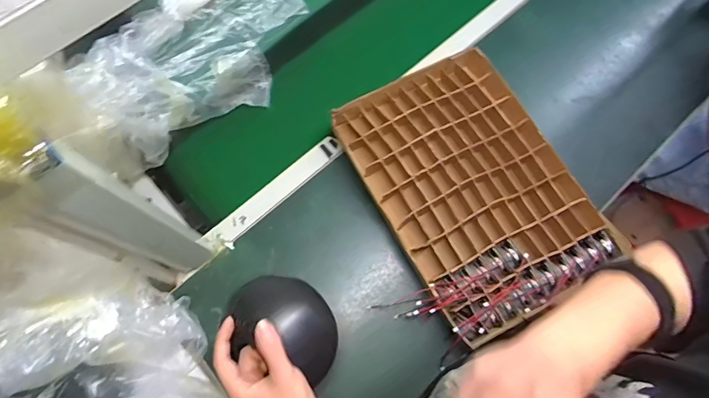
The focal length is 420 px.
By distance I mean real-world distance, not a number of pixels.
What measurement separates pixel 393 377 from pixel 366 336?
0.078 m

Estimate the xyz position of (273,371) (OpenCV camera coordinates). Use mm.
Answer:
(-75, 162, 392)

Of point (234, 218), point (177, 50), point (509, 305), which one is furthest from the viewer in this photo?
point (177, 50)

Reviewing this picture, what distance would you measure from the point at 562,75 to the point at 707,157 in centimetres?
39.6

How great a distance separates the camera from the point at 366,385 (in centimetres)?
69.3

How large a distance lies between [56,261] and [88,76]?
0.313 m

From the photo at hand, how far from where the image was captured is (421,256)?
68.1 centimetres

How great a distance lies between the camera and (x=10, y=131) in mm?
274

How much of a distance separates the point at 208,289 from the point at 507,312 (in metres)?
0.484

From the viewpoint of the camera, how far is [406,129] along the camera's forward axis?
0.743m

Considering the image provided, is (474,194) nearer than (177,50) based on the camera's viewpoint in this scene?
Yes

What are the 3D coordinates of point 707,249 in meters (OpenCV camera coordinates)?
(0.295, 0.042, 0.350)

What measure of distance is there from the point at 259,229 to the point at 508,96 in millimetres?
508

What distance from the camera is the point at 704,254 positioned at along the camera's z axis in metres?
0.346

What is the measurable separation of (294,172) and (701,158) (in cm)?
88.8

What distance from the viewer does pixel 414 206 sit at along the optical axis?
70.6 centimetres

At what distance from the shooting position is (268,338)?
1.304 feet

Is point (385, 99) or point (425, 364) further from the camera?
point (385, 99)

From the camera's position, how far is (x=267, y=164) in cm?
94.8

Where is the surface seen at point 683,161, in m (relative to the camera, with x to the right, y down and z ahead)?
(0.746, -0.085, 0.951)

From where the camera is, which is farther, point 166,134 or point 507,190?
point 166,134

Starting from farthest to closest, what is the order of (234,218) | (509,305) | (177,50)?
(177,50) > (234,218) > (509,305)

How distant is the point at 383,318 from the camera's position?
0.695 metres
